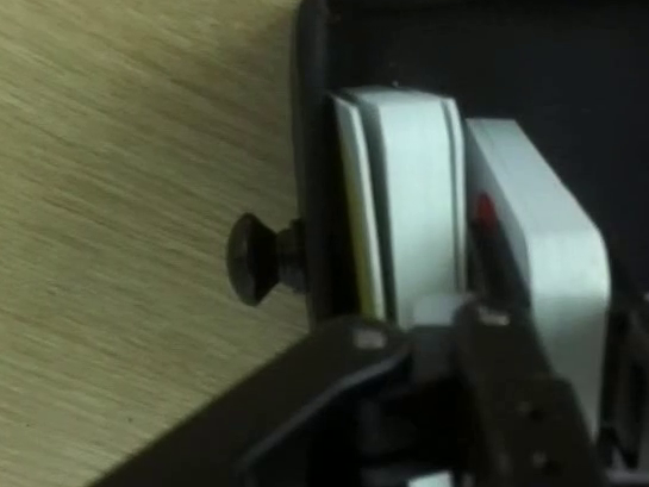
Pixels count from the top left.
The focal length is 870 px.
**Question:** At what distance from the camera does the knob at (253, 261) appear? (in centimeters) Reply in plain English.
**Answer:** About 21.9 centimetres from the camera.

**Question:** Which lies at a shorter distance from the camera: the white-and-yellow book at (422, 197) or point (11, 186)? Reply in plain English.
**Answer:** The white-and-yellow book at (422, 197), it seems.

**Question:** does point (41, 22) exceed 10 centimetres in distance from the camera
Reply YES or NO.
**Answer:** YES

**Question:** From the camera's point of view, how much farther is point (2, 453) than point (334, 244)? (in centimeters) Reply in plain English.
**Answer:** Point (2, 453) sits 8.9 centimetres further back.

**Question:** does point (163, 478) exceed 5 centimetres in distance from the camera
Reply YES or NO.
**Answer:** YES

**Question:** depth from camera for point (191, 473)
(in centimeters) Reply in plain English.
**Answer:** Close to 9.7 centimetres.

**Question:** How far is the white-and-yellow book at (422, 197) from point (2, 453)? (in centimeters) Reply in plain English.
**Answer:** About 17.4 centimetres, straight-line.

